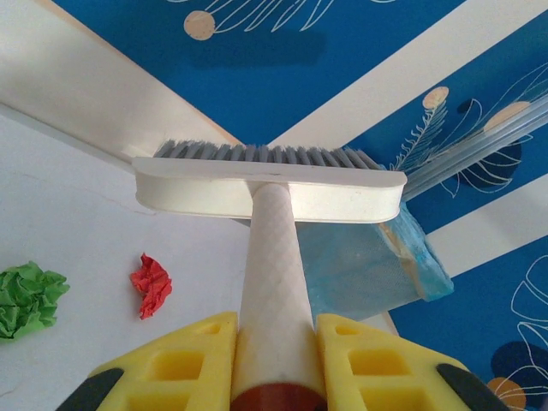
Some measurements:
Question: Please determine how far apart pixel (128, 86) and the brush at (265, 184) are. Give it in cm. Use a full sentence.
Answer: Pixel (128, 86) and the brush at (265, 184) sit about 33.8 cm from each other.

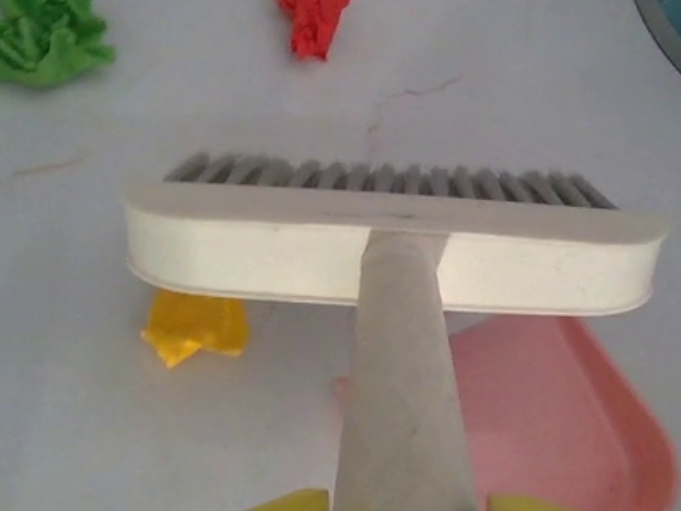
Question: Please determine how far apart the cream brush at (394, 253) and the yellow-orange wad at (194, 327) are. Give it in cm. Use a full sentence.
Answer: The cream brush at (394, 253) and the yellow-orange wad at (194, 327) sit about 13.9 cm from each other.

